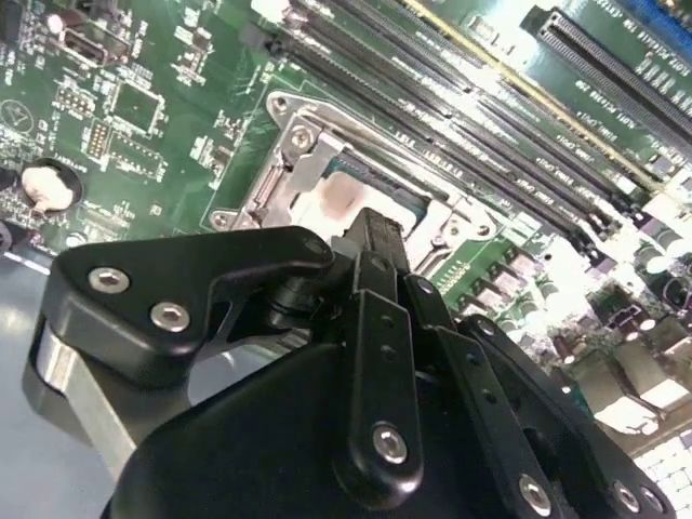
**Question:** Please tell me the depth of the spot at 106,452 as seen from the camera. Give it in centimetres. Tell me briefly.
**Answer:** 6.6 centimetres from the camera.

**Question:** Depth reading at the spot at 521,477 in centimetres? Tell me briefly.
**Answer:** I'd say 6.7 centimetres.

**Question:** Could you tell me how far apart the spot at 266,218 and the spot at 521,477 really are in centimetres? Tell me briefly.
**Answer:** Roughly 13.3 centimetres in a straight line.

